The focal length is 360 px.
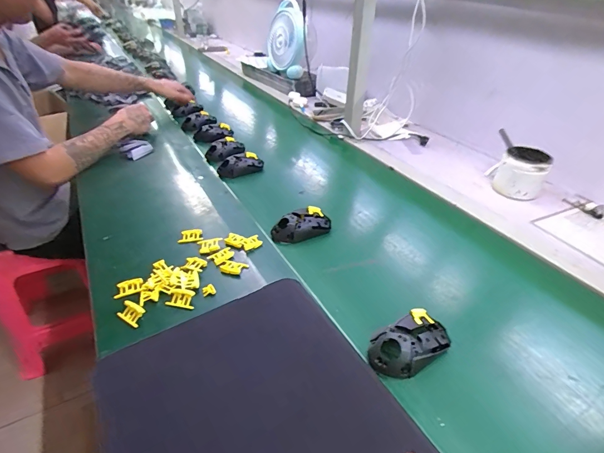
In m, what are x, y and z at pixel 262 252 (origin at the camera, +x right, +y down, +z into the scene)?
(-0.072, 0.047, 0.646)

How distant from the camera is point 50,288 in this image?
4.488 ft

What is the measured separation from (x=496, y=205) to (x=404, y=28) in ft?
2.493

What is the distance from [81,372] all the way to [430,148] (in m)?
1.346

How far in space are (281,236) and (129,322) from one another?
28.8cm

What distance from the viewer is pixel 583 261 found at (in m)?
0.636

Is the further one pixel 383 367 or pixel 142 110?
pixel 142 110

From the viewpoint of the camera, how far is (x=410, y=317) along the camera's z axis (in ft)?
1.606

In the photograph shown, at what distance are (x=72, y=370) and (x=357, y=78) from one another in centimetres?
131.9

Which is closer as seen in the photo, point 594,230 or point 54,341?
point 594,230

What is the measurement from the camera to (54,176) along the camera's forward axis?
2.713 feet

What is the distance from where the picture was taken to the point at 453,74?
1.061m

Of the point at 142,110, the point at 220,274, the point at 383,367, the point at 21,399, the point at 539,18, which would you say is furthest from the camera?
the point at 21,399

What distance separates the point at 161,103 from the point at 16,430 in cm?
117.5

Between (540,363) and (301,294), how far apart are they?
1.105ft

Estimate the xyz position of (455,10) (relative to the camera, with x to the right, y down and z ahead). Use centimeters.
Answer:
(41.1, -57.9, 95.8)

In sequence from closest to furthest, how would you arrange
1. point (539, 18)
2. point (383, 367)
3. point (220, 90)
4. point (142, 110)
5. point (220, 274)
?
1. point (383, 367)
2. point (220, 274)
3. point (539, 18)
4. point (142, 110)
5. point (220, 90)

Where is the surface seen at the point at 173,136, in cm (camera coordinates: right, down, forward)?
(-37.9, -26.5, 105.5)

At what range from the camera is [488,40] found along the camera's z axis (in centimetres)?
95.9

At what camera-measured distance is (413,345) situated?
1.470ft

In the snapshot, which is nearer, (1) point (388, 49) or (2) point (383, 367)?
(2) point (383, 367)

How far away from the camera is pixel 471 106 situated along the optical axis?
109.9cm

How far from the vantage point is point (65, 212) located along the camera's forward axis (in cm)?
95.9
